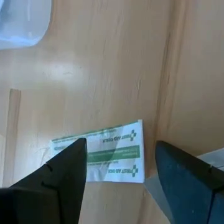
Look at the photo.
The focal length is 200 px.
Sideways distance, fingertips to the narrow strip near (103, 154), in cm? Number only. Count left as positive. 1.1
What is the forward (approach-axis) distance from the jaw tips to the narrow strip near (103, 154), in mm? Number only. 24
